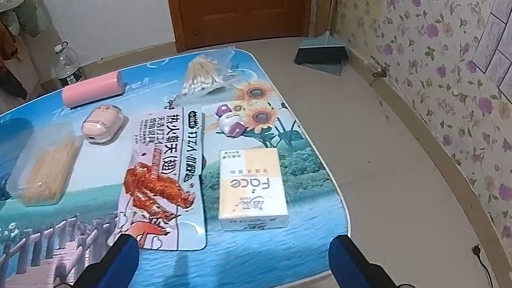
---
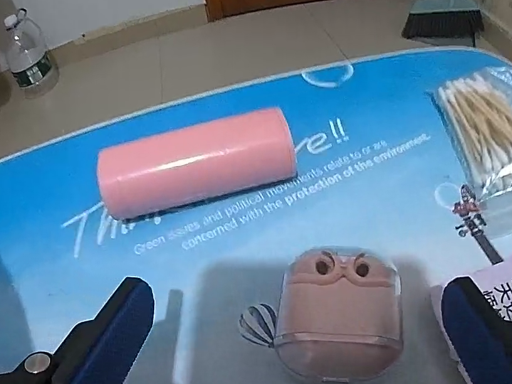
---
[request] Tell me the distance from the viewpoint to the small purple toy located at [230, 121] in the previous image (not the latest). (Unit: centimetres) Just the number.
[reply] 24.6
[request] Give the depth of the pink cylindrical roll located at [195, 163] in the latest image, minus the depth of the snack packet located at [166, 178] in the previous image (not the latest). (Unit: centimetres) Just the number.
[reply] -5.7
